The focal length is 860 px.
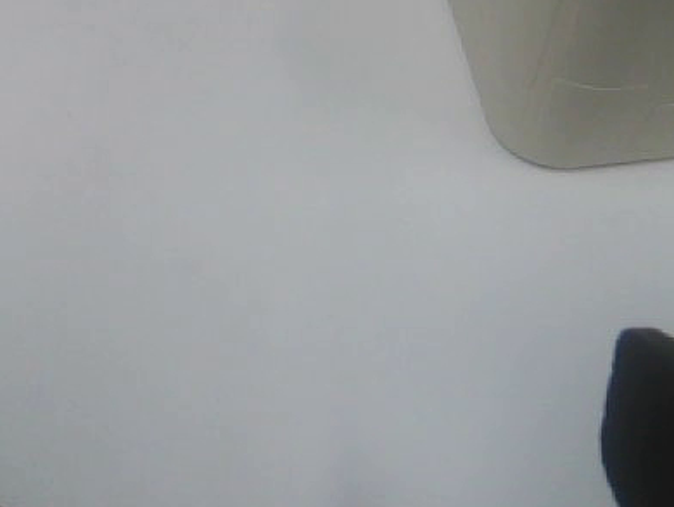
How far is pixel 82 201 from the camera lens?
0.387m

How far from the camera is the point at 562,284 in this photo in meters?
0.376

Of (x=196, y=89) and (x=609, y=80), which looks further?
(x=196, y=89)

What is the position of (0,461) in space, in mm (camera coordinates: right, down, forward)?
(-128, 79, 332)

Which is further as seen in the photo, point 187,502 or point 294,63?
point 294,63

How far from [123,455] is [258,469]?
2.04 inches

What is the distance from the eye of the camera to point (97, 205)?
386 mm

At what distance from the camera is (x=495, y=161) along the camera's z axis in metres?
0.405

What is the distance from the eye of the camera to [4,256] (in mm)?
372

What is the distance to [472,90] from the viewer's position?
0.425 metres

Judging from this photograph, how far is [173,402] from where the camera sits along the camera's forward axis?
1.131ft

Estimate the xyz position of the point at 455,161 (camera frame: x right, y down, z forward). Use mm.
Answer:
(55, -43, 404)

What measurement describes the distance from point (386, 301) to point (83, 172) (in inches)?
5.99

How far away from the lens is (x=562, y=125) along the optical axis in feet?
1.188

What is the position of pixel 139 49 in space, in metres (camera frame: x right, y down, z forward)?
(-0.101, -0.105, 0.432)

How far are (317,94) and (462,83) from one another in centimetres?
7.2

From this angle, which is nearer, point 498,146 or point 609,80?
point 609,80

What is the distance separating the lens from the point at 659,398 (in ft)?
0.365

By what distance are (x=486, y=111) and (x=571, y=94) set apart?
70 mm

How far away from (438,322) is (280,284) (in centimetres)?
6.7
